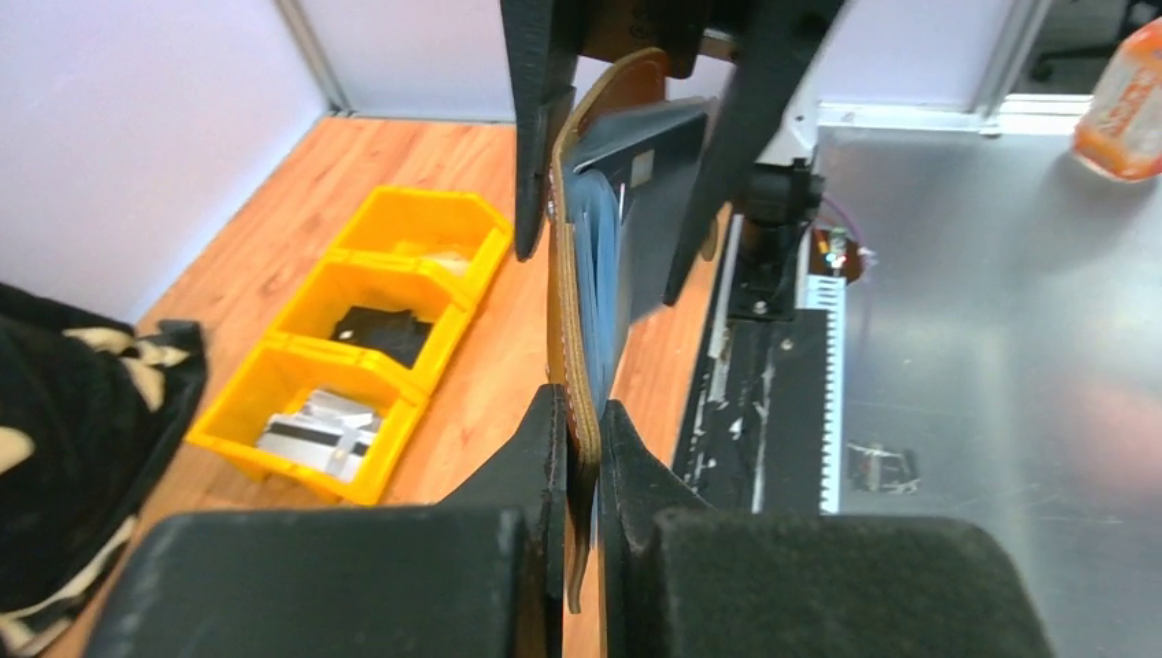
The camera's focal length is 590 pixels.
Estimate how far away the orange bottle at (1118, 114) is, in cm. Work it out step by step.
Actual span ≈ 13.7 cm
Endpoints: (1118, 48), (1118, 178)
Span in the image = 178 − 48 = 130 px
Distance = focal length × actual span ÷ span in the image = 590 × 13.7 ÷ 130 = 62.2 cm
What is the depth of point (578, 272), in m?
0.13
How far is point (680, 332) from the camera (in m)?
0.63
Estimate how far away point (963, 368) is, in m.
0.56
